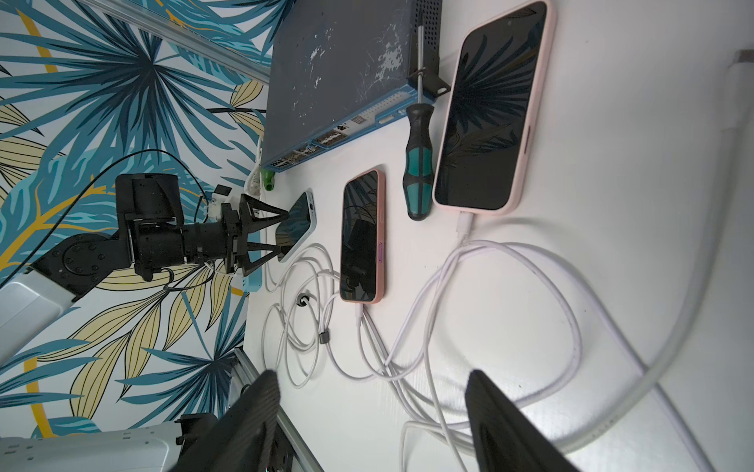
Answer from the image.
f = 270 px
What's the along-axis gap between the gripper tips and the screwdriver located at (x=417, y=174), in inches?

Approximately 7.1 inches.

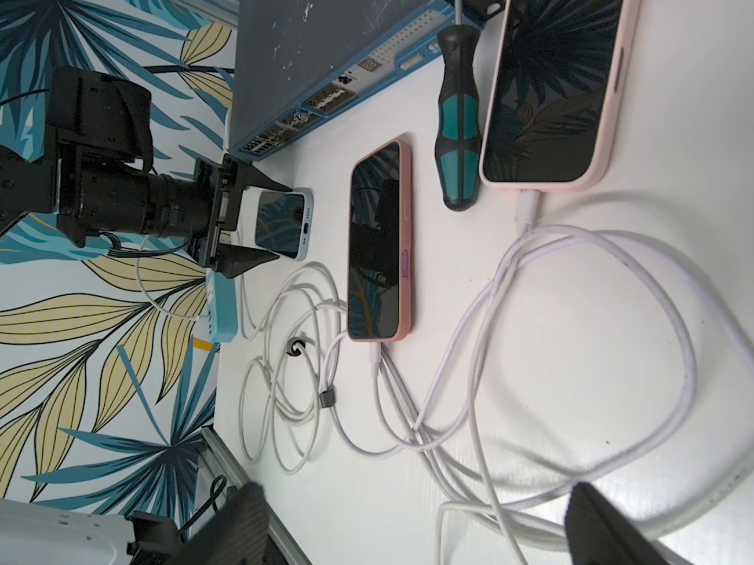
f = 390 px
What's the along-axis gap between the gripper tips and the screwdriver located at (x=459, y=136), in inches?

Approximately 7.3 inches.

